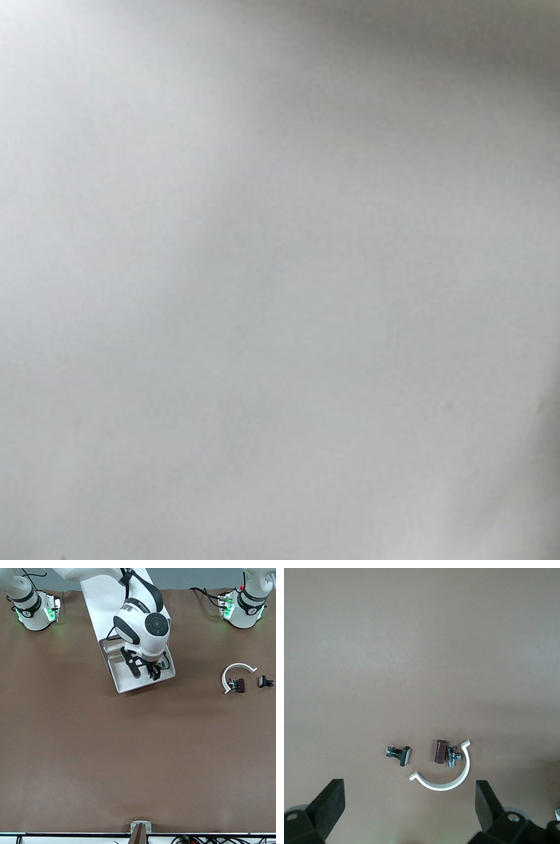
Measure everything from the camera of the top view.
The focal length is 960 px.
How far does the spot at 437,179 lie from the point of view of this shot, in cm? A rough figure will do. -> It's 21 centimetres away.
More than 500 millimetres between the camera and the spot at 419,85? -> nope
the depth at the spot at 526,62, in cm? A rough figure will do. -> About 21 centimetres from the camera.
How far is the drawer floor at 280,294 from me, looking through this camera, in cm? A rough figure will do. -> The drawer floor at 280,294 sits about 20 centimetres away.
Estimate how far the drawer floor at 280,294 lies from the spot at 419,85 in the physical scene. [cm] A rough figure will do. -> 5 centimetres or so.
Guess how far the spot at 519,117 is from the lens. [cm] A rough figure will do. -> It's 21 centimetres away.
